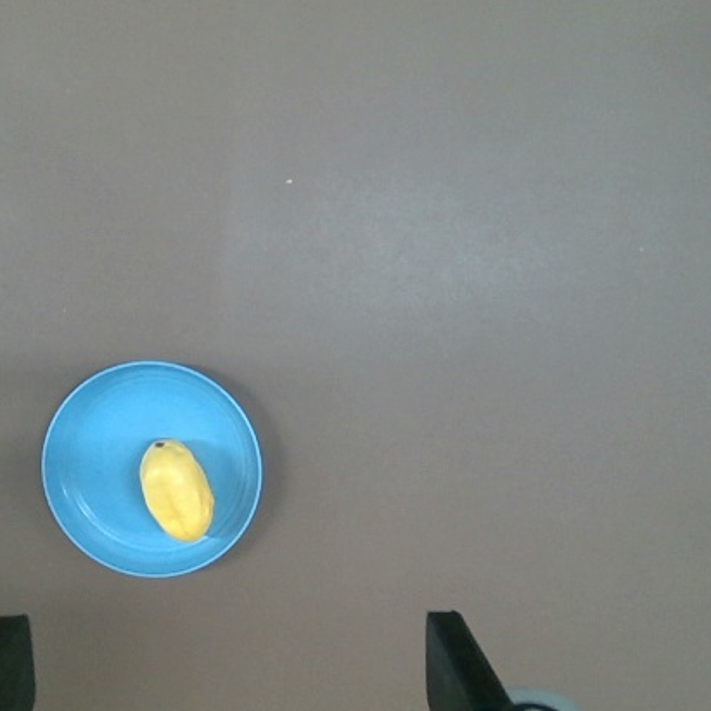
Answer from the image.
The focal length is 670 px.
> If a gripper carried one of them right in front of its camera, which would leave more of the scene visible, the plate at pixel (89, 518) or the potato?
the potato
> Which item needs only a narrow doorway for the arm to carry it through, the potato or the plate at pixel (89, 518)?
the potato
> Which way should the potato slide to get closer to the centre of the photo, right or left?
right
